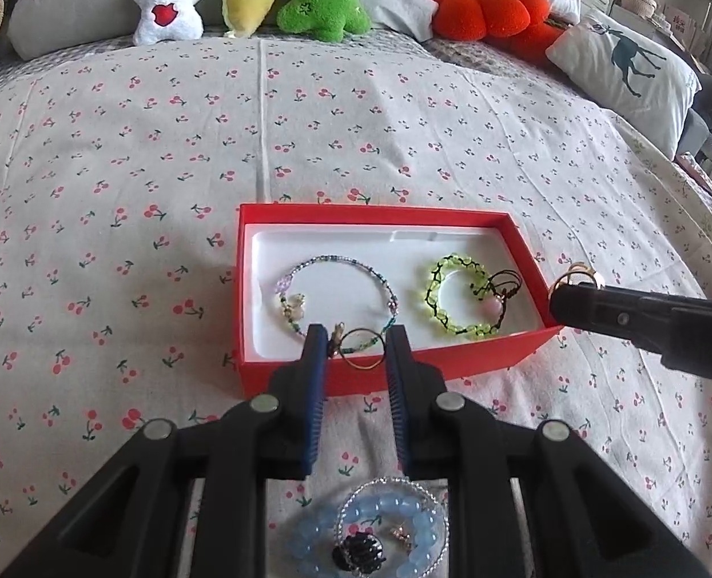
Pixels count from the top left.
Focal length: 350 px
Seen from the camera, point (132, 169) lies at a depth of 24.2 cm.
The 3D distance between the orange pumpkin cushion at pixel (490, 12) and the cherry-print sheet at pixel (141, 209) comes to 78.3 cm.
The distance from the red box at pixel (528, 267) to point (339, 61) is 31.6 cm.
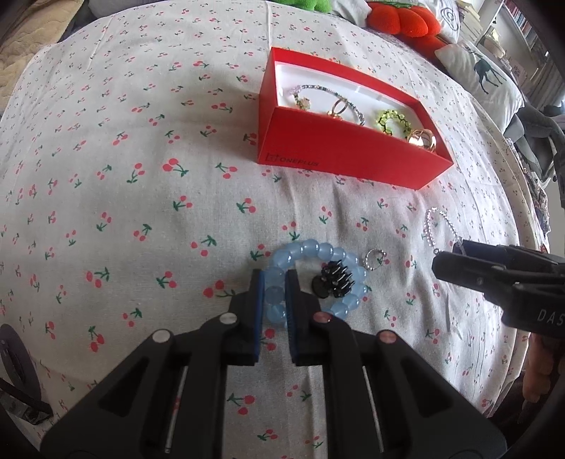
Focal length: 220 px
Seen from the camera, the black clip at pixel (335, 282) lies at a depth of 12.3 cm.
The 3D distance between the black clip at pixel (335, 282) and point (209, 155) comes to 12.0 cm.
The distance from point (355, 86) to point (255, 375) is 24.6 cm.
